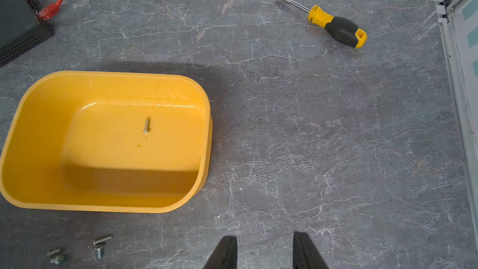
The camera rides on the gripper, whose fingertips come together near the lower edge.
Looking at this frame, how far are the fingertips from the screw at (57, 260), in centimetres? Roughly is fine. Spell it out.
Thirty-four centimetres
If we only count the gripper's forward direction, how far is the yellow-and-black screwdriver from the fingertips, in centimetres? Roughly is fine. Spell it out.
Thirty-two centimetres
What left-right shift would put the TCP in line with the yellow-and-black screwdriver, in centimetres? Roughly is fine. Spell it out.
Thirteen centimetres right
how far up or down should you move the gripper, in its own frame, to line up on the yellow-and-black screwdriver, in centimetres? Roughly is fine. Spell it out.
Ten centimetres up
